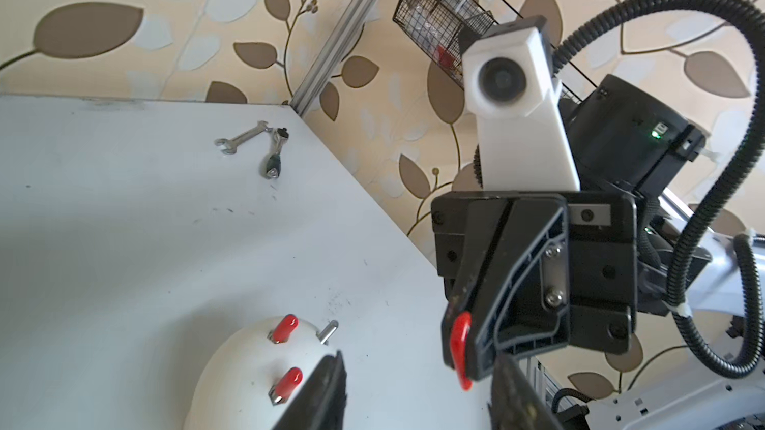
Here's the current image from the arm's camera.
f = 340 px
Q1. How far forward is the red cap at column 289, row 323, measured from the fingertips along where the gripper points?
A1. 12.8 cm.

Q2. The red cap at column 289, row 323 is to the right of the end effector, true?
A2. No.

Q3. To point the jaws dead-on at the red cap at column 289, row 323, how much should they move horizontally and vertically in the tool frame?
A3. 10.2 cm left, 12.7 cm down.

